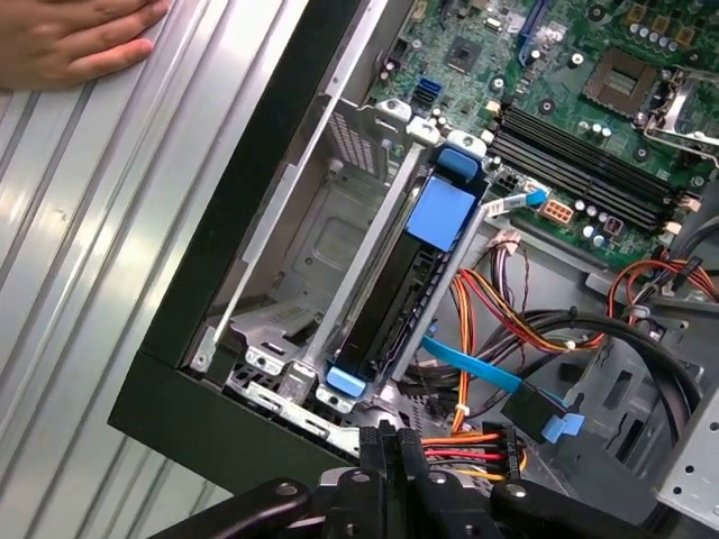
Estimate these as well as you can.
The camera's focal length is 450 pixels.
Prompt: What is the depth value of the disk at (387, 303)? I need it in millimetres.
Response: approximately 195 millimetres

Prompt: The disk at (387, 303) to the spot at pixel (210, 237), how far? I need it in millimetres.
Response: approximately 79 millimetres

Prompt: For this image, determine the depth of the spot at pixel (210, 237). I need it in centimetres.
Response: approximately 17.9 centimetres

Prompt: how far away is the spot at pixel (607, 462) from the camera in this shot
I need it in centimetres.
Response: approximately 27.2 centimetres

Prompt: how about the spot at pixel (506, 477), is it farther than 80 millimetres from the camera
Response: yes

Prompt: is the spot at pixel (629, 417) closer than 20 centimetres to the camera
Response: no

